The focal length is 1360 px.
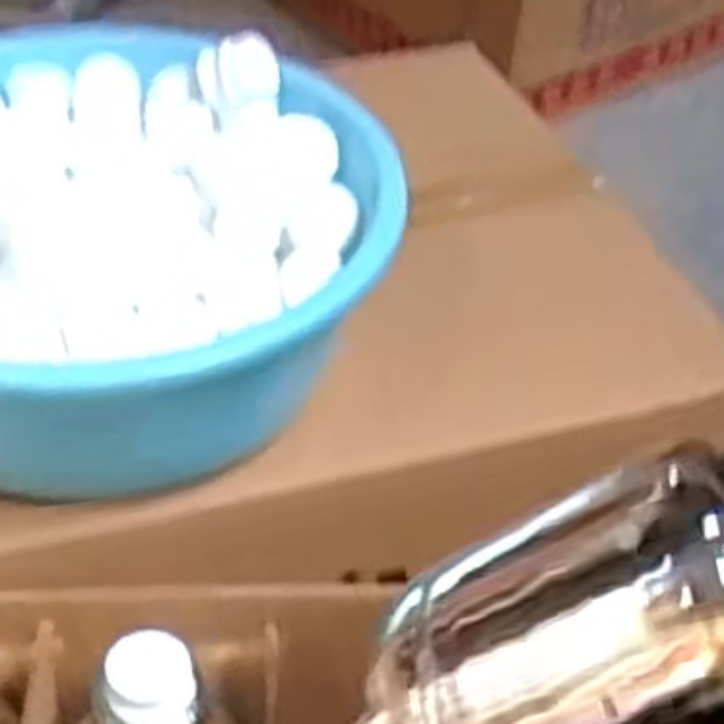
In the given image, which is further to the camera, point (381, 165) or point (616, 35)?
point (616, 35)

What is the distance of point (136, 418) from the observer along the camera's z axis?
29.62 inches

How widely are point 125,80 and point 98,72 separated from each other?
21 millimetres

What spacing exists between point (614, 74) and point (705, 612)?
4.375ft

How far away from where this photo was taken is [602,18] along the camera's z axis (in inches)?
63.46

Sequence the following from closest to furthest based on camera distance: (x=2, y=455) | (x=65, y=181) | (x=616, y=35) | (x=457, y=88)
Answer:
(x=2, y=455)
(x=65, y=181)
(x=457, y=88)
(x=616, y=35)

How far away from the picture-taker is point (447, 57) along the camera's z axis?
3.941ft

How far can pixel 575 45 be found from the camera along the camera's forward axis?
1608mm

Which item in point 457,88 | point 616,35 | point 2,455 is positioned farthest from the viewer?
point 616,35

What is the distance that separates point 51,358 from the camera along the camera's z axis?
30.20 inches

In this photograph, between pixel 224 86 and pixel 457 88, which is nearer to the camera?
pixel 224 86

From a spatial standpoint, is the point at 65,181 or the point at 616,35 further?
the point at 616,35

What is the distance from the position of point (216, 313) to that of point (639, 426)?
0.285 meters

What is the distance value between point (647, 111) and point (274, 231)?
100.9 cm

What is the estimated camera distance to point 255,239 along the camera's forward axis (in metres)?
0.844

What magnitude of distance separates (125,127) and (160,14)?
40.60 inches

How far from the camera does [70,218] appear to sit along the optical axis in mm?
817

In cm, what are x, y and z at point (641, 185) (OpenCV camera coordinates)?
(32.3, -20.4, 159.4)

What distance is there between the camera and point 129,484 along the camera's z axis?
30.36 inches

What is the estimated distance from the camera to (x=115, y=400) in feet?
2.444

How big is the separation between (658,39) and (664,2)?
0.183ft

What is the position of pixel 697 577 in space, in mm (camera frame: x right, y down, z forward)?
(104, 67, 420)

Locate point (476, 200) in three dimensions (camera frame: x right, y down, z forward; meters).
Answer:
(0.086, -0.120, 1.029)
